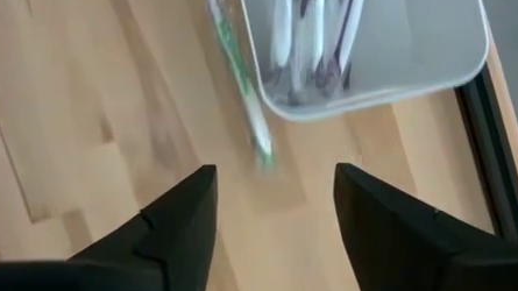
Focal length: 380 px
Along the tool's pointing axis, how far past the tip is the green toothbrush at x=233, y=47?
0.201 m

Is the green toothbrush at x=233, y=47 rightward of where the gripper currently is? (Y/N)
N

